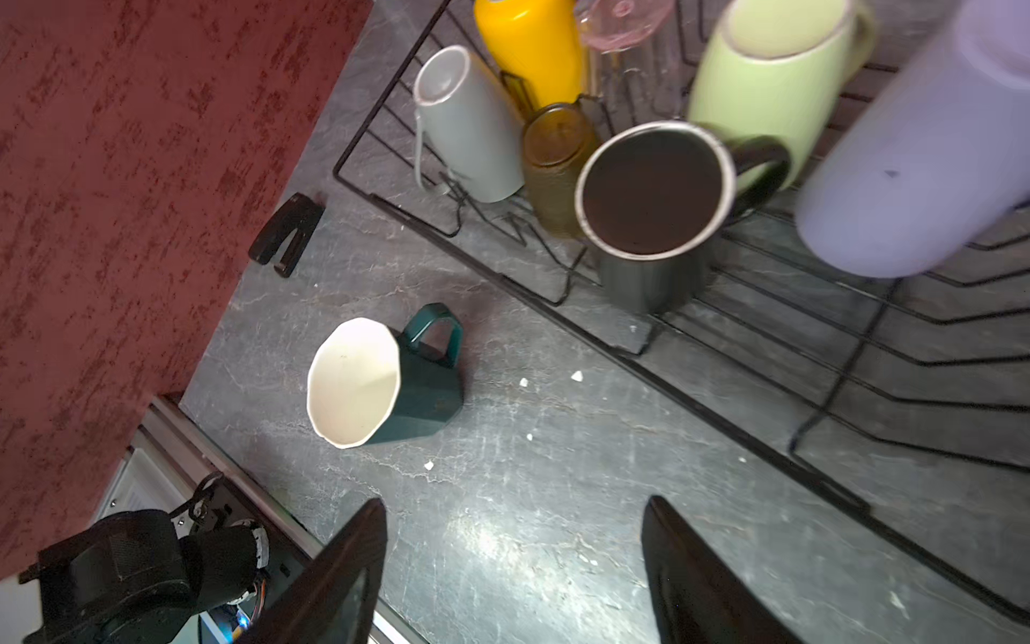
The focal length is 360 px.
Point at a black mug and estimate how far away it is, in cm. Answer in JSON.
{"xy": [653, 189], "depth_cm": 19.5}
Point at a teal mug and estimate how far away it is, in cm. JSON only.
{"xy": [401, 385], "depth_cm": 23.6}
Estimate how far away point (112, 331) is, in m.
0.47
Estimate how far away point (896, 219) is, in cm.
18.9
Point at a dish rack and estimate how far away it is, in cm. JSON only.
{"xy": [720, 406], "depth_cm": 26.3}
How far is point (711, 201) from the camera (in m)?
0.18
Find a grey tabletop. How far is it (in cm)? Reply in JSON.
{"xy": [556, 462], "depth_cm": 29.5}
